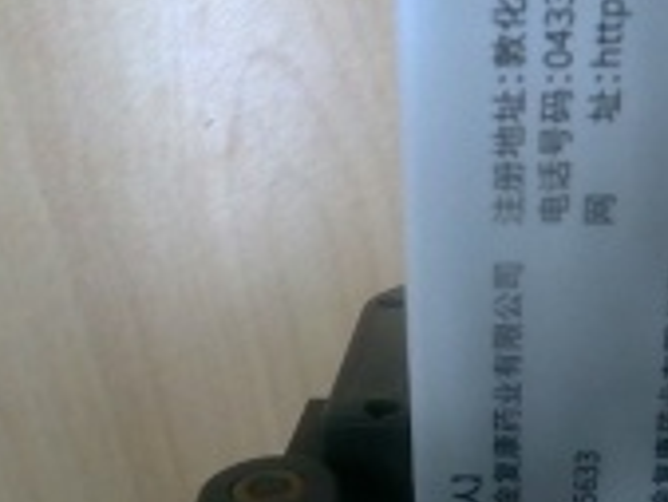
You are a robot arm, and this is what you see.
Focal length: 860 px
Query: Checking: how far is the surface at (274,73) from my camera right now?
1) 307 mm
2) 156 mm
3) 79 mm
Result: 2)
Query: Is the surface at (152,385) nearer than 290 mm to the camera or not?
1) Yes
2) No
Result: 1)
Query: Which lies at the greater depth: the surface at (250,484) or the surface at (646,57)?
1) the surface at (250,484)
2) the surface at (646,57)
Result: 1)
Query: Along the viewing direction, how far away is the surface at (658,258)?
1) 115 mm
2) 60 mm
Result: 2)
Query: How far is the surface at (132,231) from me, looking through this camera?
1) 1110 mm
2) 595 mm
3) 171 mm
4) 319 mm
Result: 3)
Query: Where along the depth axis is the surface at (539,278), counting from the camera?
1) 62 mm
2) 30 mm
3) 43 mm
4) 21 mm
Result: 1)
Query: Calculate the distance from the surface at (658,258) to the surface at (250,484).
1) 23 mm
2) 41 mm
3) 12 mm
4) 7 mm
Result: 2)
